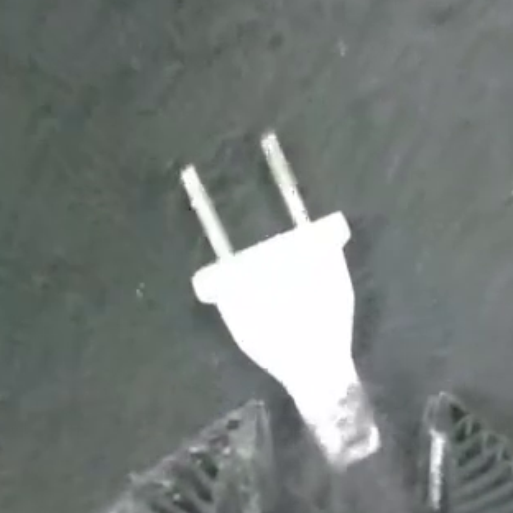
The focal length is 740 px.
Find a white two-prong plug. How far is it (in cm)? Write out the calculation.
Pixel: (283, 293)
Endpoints: (237, 343), (344, 258)
Size in the image = √((344 - 237)² + (343 - 258)²) = 137 px
Real size ≈ 2.2 cm
Depth = focal length × real size / size in the image = 740 × 2.2 / 137 = 11.9 cm
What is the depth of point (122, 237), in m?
0.120
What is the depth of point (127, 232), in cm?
12.0
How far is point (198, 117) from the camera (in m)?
0.117
